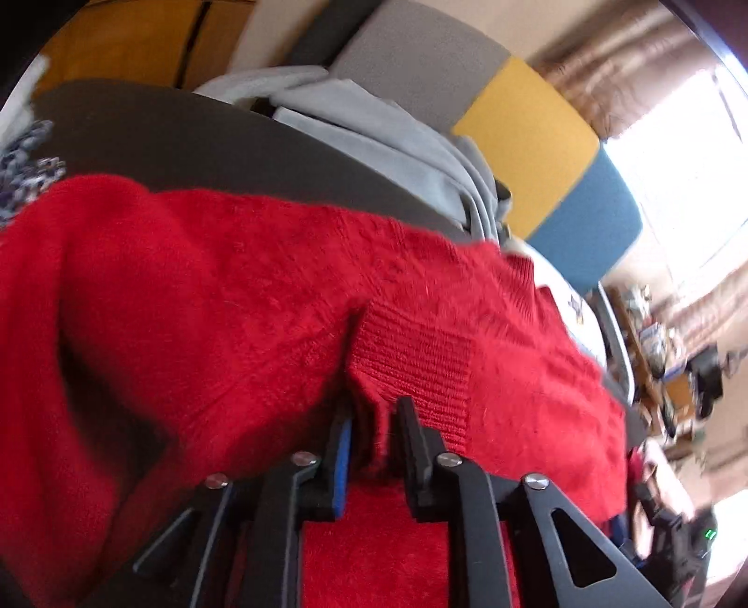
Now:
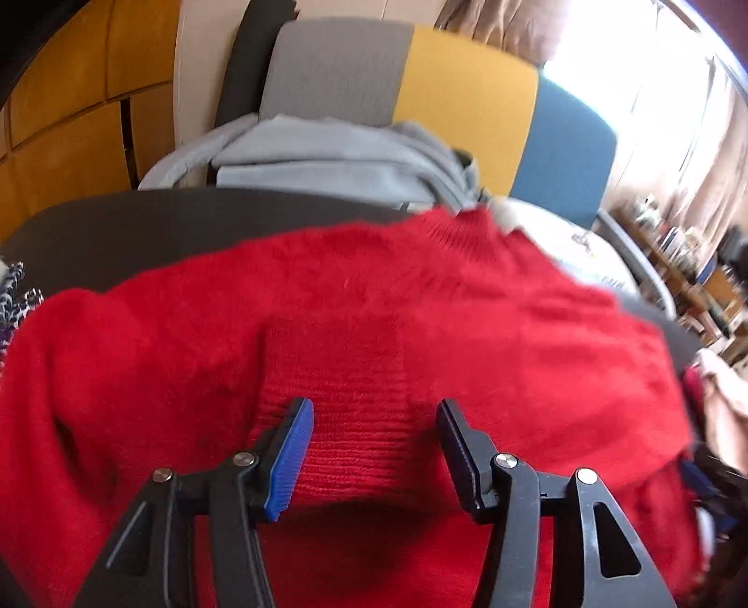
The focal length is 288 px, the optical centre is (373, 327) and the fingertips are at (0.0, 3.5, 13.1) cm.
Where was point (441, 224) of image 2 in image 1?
[496, 260]
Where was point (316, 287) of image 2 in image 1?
[400, 283]
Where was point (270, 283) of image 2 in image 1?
[357, 261]
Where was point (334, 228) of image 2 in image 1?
[417, 229]
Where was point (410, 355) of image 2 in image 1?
[474, 379]
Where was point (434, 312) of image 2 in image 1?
[494, 345]
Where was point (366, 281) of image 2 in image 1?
[440, 294]
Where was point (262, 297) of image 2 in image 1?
[349, 273]
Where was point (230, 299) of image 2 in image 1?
[315, 262]
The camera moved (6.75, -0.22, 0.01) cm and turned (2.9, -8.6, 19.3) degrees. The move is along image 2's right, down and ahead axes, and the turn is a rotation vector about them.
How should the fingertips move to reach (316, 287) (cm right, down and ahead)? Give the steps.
Same point in image 1: (400, 283)
Lens distortion: small
Corrected for the turn = (400, 283) rotated by (-2.9, 8.6, -19.3) degrees = (429, 283)
Disparity in x = 429 - 316 = 113 px
Pixels from centre = 429 - 373 = 56 px
Depth = (focal length · move right - pixels from centre · move ahead) / disparity = (288 · 6.75 - 56 · 0.01) / 113 = (1944 - 0.56) / 113 = 1943.44 / 113 = 17.2 cm
Right of the camera = (x - centre x) · depth / focal length = (316 - 373) · 17.2 / 288 = -3.4 cm
Down from the camera = (y - centre y) · depth / focal length = (287 - 327) · 17.2 / 288 = -2.4 cm
From the fingertips = (right, down, depth) - fingertips = (-3.4, -2.4, 17.2) - (0.0, 3.5, 13.1) = (-3.4, -5.9, 4.1) cm
Is that point where the fingertips would close? no
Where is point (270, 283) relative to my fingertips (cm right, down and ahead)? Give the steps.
Same point in image 1: (357, 261)
Lens distortion: small
Corrected for the turn = (357, 261) rotated by (-2.9, 8.6, -19.3) degrees = (381, 278)
Disparity in x = 381 - 270 = 111 px
Pixels from centre = 381 - 373 = 8 px
Depth = (focal length · move right - pixels from centre · move ahead) / disparity = (288 · 6.75 - 8 · 0.01) / 111 = (1944 - 0.08) / 111 = 1943.92 / 111 = 17.5 cm
Right of the camera ≈ -6.6 cm
Down from the camera ≈ -2.8 cm
From the fingertips = (right, down, depth) - fingertips = (-6.6, -2.8, 17.5) - (0.0, 3.5, 13.1) = (-6.6, -6.3, 4.4) cm
Is that point where the fingertips would close? no
